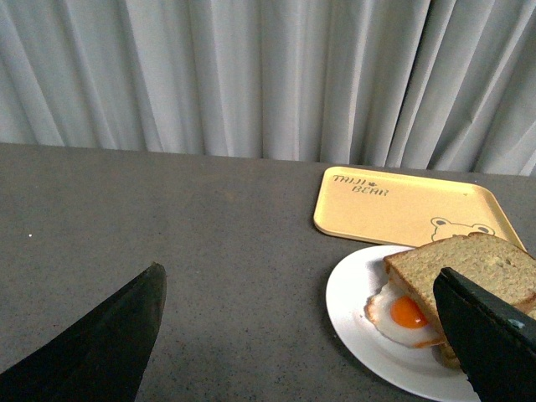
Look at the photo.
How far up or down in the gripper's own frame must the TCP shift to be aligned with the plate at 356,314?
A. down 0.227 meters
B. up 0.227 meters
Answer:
A.
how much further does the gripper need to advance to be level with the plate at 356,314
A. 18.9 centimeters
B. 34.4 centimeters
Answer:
A.
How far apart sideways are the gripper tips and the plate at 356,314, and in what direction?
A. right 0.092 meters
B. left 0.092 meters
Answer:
A.
